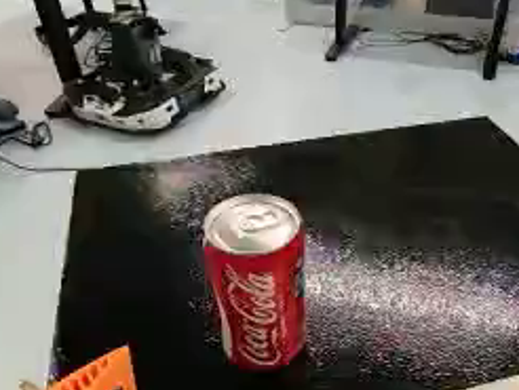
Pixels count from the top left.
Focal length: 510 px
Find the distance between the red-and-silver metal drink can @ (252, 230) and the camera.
~11.0 inches.
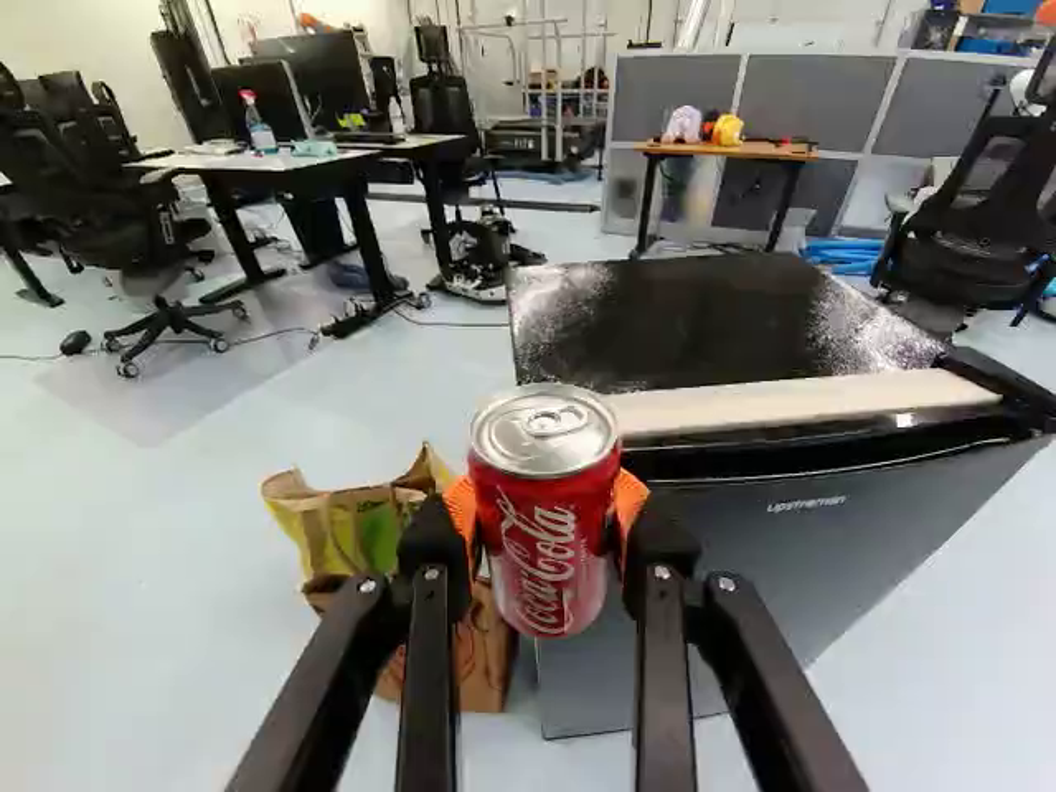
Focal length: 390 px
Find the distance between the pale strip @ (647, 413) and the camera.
~13.1 inches.
